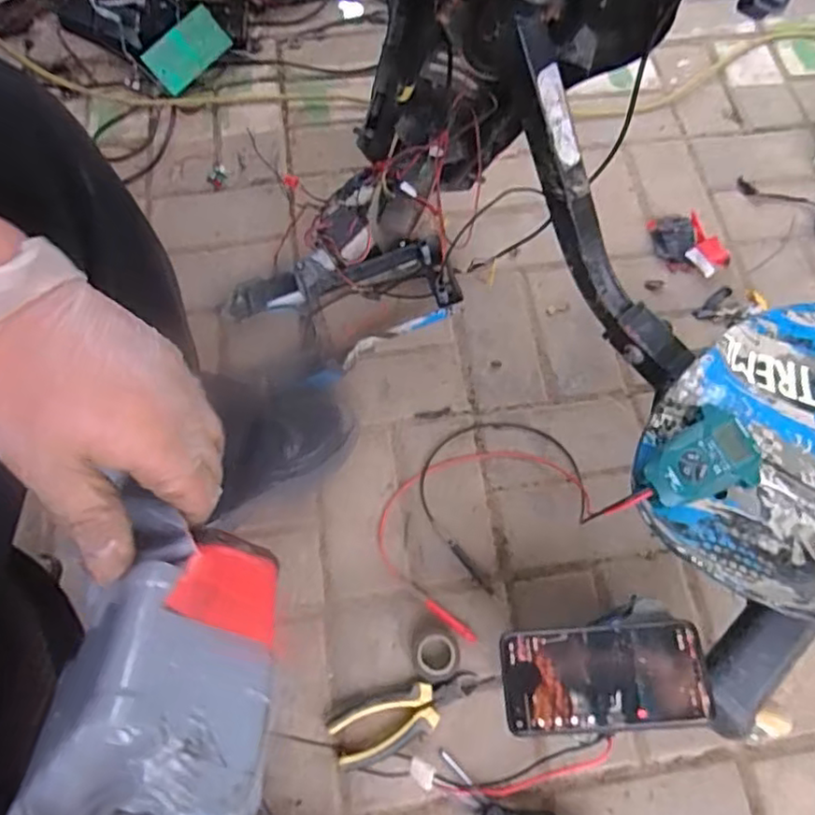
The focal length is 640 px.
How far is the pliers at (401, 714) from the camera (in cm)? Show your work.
Edges: (328, 736), (499, 678)
True span parallel to the image plane ~ 18.1 cm
Span in pixels = sqrt((499 - 328)**2 + (736 - 678)**2) = 181 px
Depth = focal length * true span / span in pixels = 640 * 18.1 / 181 = 64.0 cm
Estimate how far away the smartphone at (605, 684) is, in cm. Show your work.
Edges: (503, 687), (705, 670)
True span parallel to the image plane ~ 16.7 cm
Span in pixels = sqrt((705 - 503)**2 + (687 - 670)**2) = 203 px
Depth = focal length * true span / span in pixels = 640 * 16.7 / 203 = 52.7 cm
